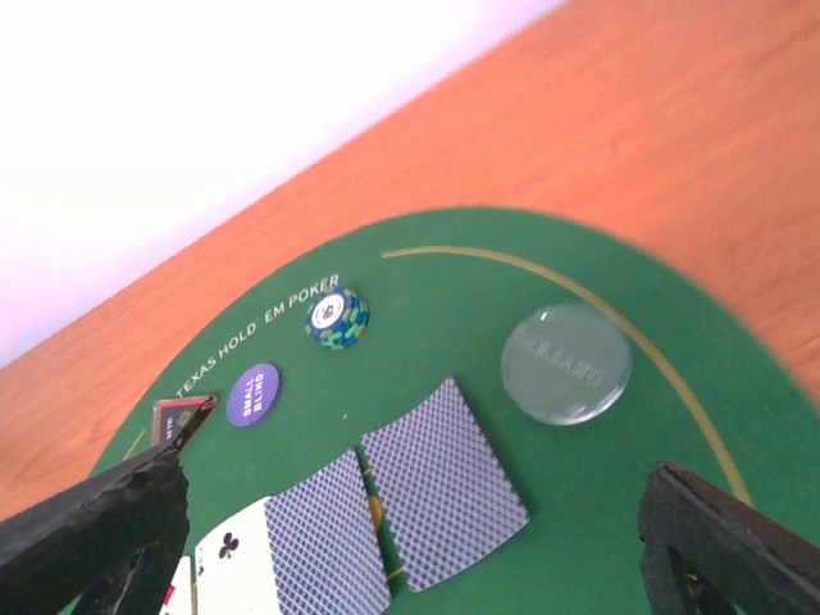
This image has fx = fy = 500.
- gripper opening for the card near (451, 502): 6.1 cm
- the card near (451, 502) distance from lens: 23.2 cm
